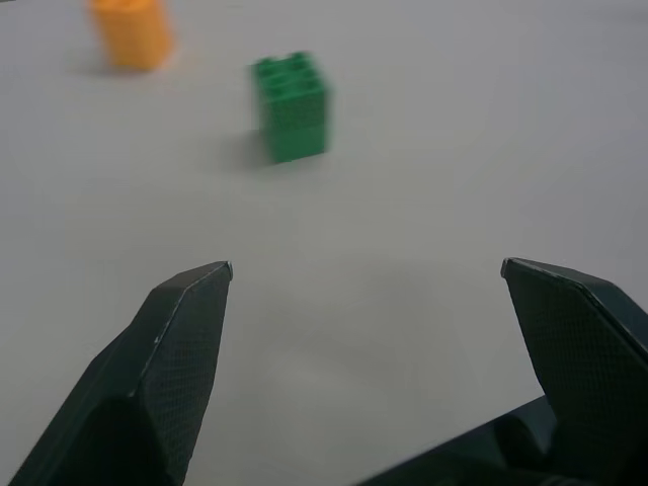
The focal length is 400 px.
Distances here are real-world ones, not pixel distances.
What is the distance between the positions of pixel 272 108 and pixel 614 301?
0.467 ft

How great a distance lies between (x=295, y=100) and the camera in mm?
170

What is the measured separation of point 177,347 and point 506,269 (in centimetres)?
7.7

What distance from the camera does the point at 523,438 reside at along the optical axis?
0.123 m

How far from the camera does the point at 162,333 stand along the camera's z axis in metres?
0.063

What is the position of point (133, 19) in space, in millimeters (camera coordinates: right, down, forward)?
(-108, -128, 224)

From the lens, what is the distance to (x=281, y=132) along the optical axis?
180 mm

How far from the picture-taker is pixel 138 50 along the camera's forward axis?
234mm

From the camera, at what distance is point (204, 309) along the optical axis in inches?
3.13

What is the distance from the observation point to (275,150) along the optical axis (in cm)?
18.6

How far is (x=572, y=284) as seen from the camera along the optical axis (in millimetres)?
75

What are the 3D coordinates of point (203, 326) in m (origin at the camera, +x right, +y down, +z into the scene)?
(-0.024, 0.016, 0.078)

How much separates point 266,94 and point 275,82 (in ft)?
0.036

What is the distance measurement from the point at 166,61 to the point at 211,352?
0.732 ft

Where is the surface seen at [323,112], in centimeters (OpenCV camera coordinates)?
(0.0, -5.9, 17.9)

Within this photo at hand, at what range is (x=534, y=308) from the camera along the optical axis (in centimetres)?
8.6

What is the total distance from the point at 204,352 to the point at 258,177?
0.394 ft
